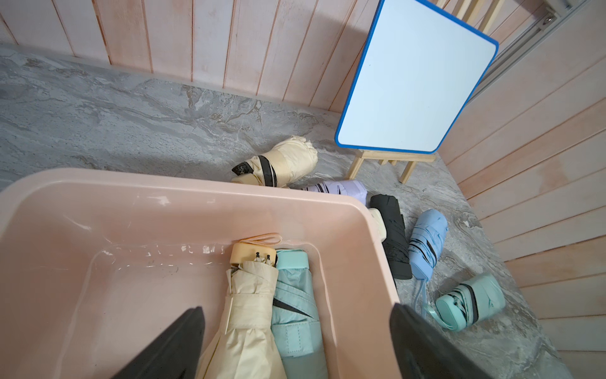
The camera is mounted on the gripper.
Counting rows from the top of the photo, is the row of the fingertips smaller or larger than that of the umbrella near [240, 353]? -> smaller
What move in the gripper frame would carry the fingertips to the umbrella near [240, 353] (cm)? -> left: 5.3, down: 12.5 and forward: 5.1
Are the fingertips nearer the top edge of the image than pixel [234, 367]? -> yes
